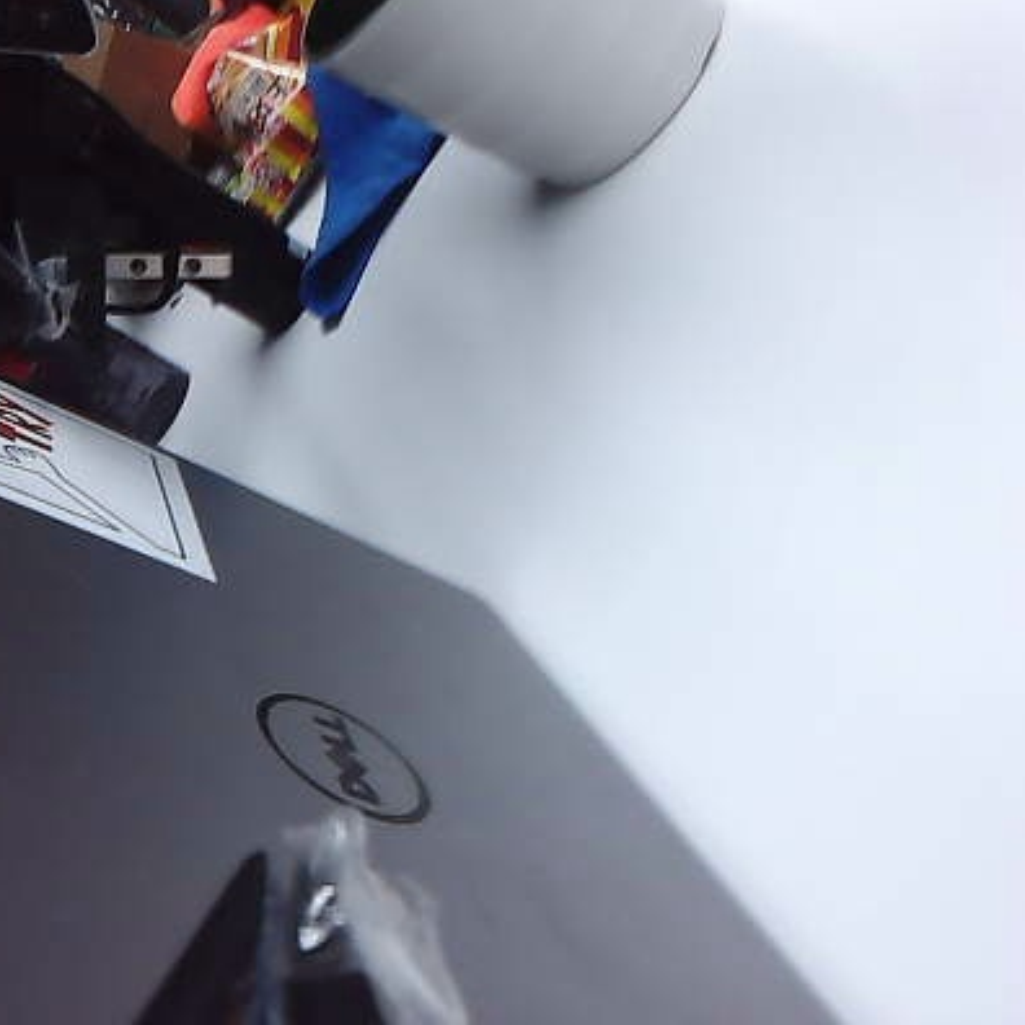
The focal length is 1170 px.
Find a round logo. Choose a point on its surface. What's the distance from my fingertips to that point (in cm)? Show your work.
Where the fingertips would meet: at (285, 858), depth ~ 9.6 cm
Round logo: at (342, 757), depth ~ 23.3 cm
Ahead = object depth - fingertip depth = 23.3 - 9.6 = 13.7 cm
Right of the fingertips ~ -0.1 cm
Down from the fingertips ~ 3.4 cm
Total distance = sqrt(ahead**2 + right**2 + down**2) = sqrt(13.7**2 + (-0.1)**2 + 3.4**2) = 14.1 cm
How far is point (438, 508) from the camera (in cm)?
50.5
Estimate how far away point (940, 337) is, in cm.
33.1
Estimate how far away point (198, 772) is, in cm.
19.7
